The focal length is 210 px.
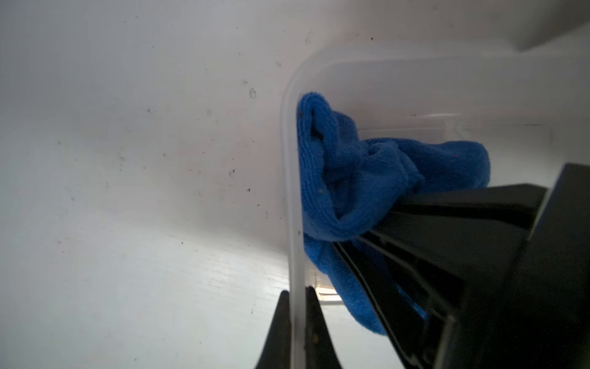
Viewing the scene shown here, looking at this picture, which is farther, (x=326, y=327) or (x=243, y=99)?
(x=243, y=99)

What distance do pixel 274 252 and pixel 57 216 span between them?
0.14 metres

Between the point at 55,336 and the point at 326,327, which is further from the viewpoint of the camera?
the point at 55,336

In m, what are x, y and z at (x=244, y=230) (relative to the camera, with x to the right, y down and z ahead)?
(-0.033, 0.031, 0.139)

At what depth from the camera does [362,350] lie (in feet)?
0.48

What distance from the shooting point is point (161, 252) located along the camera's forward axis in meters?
0.14

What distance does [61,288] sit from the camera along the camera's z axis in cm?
13.8

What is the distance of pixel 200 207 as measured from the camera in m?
0.14

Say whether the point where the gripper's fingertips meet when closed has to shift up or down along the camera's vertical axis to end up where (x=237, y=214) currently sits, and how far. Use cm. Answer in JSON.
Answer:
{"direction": "up", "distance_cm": 2.9}

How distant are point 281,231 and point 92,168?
12.8 cm

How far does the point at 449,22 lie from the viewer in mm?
132

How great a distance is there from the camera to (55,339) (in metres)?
0.14

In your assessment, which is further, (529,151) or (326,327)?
(529,151)

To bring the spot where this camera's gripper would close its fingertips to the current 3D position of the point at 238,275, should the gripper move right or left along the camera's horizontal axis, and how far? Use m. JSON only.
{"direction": "left", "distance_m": 0.038}

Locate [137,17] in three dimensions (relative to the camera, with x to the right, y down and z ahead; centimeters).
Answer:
(-9.7, -9.5, 12.8)

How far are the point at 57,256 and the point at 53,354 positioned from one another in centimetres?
6.5

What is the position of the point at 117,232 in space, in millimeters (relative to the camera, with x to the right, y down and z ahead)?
(-116, 32, 136)

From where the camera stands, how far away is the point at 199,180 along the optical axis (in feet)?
0.45

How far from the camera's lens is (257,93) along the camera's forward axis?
133 mm

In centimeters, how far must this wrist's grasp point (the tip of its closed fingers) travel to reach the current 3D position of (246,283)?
5.8

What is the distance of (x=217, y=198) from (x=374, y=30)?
143 millimetres

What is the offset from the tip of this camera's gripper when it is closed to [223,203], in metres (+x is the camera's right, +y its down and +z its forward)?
(-0.046, -0.036, 0.042)

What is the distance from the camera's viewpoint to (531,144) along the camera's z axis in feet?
0.45

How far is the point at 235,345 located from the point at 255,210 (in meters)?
0.09

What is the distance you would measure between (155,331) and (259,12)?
20.9cm
